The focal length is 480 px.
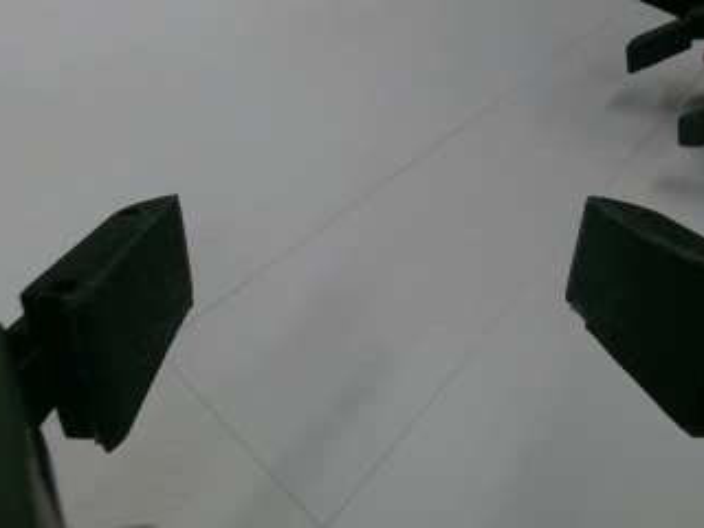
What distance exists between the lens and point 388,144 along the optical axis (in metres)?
0.283

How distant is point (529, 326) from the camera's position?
0.728ft

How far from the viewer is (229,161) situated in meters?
0.255

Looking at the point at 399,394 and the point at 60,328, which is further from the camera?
the point at 399,394

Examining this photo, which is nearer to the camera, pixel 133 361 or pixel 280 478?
pixel 133 361

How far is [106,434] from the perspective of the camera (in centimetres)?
7.4

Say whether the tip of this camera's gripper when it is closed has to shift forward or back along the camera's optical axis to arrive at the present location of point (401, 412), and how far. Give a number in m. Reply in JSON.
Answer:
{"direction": "forward", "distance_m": 0.079}

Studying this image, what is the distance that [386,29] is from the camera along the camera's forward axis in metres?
0.363

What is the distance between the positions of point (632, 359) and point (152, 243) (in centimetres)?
8.8

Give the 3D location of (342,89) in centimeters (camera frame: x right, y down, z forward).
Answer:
(-0.7, -11.3, 30.8)

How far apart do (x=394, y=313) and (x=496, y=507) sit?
0.085 m

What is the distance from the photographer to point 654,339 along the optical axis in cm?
8.0

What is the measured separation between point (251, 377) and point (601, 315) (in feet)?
0.438

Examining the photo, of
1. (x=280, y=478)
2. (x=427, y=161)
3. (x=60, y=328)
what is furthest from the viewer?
(x=427, y=161)

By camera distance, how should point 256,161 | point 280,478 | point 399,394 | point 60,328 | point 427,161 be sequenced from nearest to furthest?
point 60,328 → point 280,478 → point 399,394 → point 256,161 → point 427,161

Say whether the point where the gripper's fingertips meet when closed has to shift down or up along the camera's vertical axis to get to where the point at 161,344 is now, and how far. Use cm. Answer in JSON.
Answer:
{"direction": "down", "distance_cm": 1.9}

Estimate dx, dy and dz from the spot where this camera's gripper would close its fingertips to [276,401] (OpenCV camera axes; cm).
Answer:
(-3.3, 5.7, 7.4)

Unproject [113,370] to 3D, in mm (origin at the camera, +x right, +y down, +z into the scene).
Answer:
(-37, 16, 73)

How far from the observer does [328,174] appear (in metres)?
0.260

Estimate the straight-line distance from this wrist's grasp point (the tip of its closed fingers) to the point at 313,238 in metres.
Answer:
0.127

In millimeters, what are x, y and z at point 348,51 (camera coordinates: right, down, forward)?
(-3, -150, 337)

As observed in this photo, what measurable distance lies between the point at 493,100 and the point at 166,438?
290 millimetres

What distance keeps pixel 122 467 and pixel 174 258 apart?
0.107 m

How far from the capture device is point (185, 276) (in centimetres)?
9.7

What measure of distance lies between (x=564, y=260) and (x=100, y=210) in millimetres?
233

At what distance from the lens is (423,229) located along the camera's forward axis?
247 millimetres

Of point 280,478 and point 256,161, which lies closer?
point 280,478
